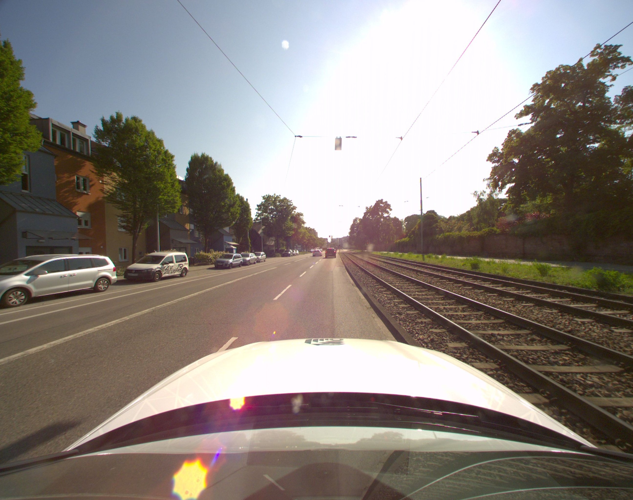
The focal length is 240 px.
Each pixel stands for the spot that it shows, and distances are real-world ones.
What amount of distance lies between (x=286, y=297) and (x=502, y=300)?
20.4 ft

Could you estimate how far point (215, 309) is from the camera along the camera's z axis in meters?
6.13

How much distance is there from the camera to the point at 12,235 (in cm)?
1250

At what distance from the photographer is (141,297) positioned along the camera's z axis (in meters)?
8.43

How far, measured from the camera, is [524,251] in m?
18.6

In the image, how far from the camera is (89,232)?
18.5 meters

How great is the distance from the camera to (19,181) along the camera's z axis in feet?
37.3

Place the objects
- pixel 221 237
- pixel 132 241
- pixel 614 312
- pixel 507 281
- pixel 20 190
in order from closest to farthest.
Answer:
pixel 614 312 < pixel 507 281 < pixel 20 190 < pixel 132 241 < pixel 221 237

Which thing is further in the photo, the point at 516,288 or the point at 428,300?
the point at 516,288

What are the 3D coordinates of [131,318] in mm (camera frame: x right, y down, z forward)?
(-4371, 1584, 5461)

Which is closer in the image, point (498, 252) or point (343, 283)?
point (343, 283)

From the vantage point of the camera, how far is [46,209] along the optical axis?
1408 cm

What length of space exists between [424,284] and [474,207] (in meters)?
44.0

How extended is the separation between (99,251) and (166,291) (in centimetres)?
1538

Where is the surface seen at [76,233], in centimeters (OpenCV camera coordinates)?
(-1572, -97, 1522)

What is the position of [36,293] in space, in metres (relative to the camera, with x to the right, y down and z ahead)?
(-10.39, 1.63, 8.64)

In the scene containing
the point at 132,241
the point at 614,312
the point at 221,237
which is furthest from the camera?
the point at 221,237

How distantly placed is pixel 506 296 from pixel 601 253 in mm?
12472

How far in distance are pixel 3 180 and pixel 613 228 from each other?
30561 millimetres

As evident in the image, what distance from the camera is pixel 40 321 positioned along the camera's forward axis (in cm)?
580

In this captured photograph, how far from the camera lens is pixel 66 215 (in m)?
14.9

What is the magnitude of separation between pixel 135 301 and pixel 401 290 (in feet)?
29.3

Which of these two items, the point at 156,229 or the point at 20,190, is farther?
the point at 156,229
